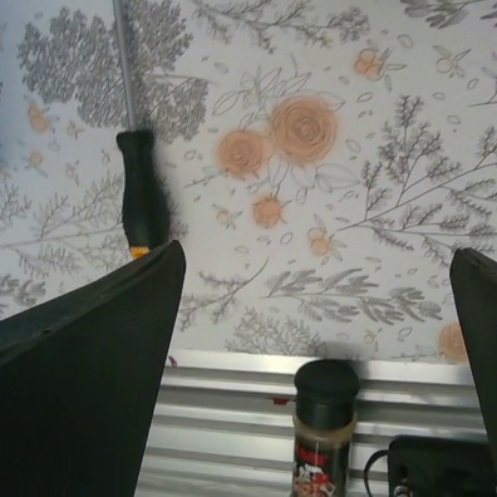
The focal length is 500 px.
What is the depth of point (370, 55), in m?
0.267
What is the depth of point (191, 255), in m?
0.322
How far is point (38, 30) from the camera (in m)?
0.305
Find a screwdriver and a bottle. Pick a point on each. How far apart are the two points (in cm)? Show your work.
Screwdriver: at (133, 129), depth ≈ 29.8 cm
Bottle: at (324, 429), depth ≈ 29.4 cm
Gap in the image plane ≈ 21.4 cm
Depth gap = 29.8 - 29.4 = 0.4 cm
Distance = √(gap in the image plane² + depth gap²) = √(21.4² + 0.4²) = 21.4 cm
